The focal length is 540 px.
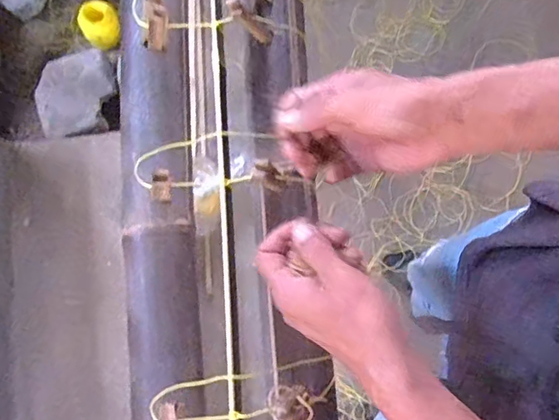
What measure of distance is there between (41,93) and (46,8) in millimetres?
254

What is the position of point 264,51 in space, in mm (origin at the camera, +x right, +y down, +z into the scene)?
(-13, -145, 499)

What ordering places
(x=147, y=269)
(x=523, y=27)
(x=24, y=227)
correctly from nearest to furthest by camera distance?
(x=147, y=269), (x=24, y=227), (x=523, y=27)

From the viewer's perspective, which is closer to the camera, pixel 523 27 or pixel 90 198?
pixel 90 198

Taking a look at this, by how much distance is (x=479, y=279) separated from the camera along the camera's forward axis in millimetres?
460

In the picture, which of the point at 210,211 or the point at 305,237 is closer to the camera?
the point at 305,237

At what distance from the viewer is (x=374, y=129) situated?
348 millimetres

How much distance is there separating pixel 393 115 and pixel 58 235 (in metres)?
1.010

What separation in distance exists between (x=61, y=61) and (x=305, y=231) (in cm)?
124.5

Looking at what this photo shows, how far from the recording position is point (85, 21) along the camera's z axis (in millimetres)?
1393

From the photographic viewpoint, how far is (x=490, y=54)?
5.249 feet

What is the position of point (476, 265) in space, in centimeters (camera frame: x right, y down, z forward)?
(17.8, 5.1, 47.3)

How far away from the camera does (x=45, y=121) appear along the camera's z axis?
4.551ft

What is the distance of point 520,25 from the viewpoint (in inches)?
61.25

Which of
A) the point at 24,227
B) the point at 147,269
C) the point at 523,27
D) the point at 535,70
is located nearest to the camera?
the point at 535,70

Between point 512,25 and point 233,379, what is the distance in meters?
1.526

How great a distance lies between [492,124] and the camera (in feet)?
1.122

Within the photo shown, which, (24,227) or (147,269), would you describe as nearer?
(147,269)

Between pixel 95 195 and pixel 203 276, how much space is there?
851mm

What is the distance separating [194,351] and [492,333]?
24.4 cm

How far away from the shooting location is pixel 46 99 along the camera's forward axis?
140.6 centimetres

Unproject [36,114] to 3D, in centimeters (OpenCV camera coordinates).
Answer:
(-60.6, -23.8, 139.6)

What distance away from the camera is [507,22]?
155.9 cm
